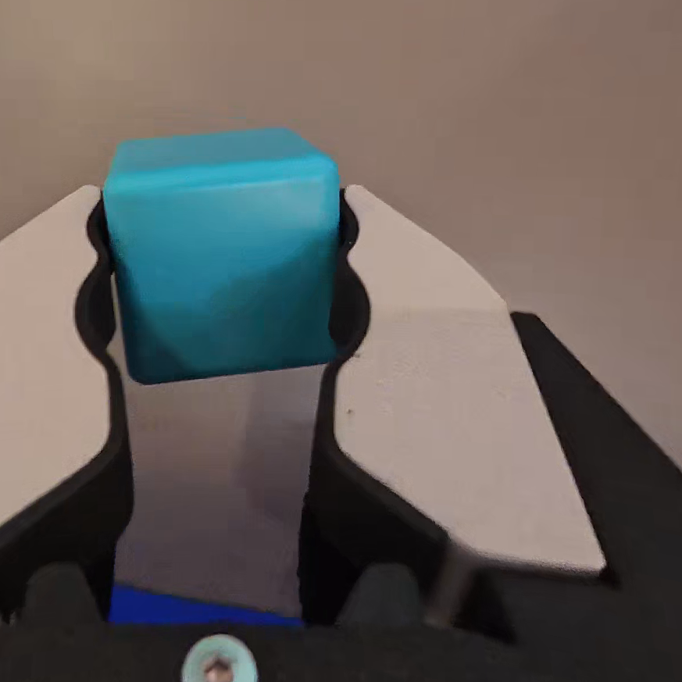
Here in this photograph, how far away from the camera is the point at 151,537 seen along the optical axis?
0.978 feet

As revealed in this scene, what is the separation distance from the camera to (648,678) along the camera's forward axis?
0.208 feet

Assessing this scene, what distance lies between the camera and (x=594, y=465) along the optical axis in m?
0.08

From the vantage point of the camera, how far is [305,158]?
107 mm

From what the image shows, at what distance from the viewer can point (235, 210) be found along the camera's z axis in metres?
0.10

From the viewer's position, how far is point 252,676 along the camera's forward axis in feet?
0.18

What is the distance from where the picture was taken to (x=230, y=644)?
0.181 ft

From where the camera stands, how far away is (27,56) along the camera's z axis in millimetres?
239

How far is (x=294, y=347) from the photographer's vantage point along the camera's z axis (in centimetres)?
12.2
